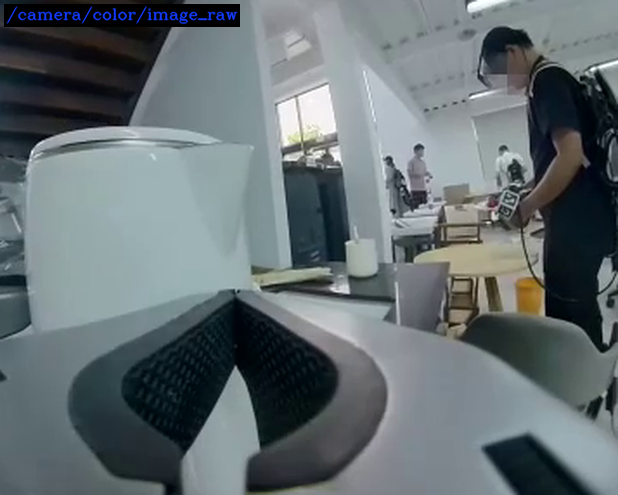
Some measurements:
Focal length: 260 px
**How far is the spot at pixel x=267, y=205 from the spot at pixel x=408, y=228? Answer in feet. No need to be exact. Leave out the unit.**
5

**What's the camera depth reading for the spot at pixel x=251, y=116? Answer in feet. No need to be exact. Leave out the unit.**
4

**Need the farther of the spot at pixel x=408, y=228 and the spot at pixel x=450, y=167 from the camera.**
spot at pixel x=450, y=167

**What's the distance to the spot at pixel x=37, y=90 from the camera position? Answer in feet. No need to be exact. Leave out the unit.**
3

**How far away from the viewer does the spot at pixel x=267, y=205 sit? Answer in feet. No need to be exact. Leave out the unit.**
4

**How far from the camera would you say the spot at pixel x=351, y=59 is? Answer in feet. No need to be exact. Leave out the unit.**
6

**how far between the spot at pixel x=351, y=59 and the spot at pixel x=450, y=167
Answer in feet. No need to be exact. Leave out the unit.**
17

